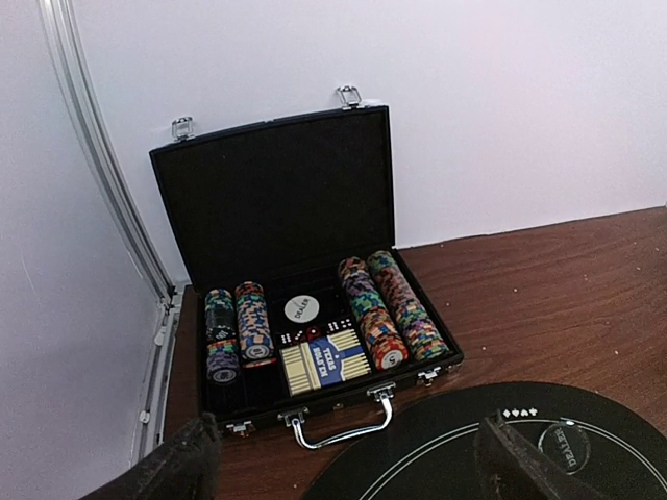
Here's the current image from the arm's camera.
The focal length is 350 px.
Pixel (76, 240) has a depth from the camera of 33 centimetres.
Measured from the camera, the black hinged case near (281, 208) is 44 centimetres away.
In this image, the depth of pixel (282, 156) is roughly 41 centimetres.
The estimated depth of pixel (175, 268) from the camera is 53 centimetres.
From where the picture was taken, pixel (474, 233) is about 58 centimetres away.
